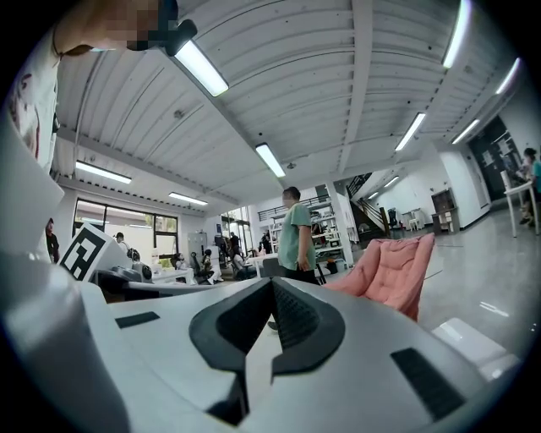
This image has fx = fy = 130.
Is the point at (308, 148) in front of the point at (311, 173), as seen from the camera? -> Yes
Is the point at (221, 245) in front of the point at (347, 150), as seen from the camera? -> No
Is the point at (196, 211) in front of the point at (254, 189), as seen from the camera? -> No
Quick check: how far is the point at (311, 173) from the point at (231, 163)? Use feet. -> The segment joining the point at (311, 173) and the point at (231, 163) has a length of 8.0 ft.
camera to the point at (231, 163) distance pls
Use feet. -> From the viewpoint of this photo, the point at (231, 163) is 8.8 ft away.
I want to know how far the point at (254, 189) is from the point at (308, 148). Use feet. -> The 3D distance between the point at (254, 189) and the point at (308, 148) comes to 7.2 ft.
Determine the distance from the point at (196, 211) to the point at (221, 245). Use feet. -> The estimated distance from the point at (221, 245) to the point at (196, 211) is 5.9 ft.
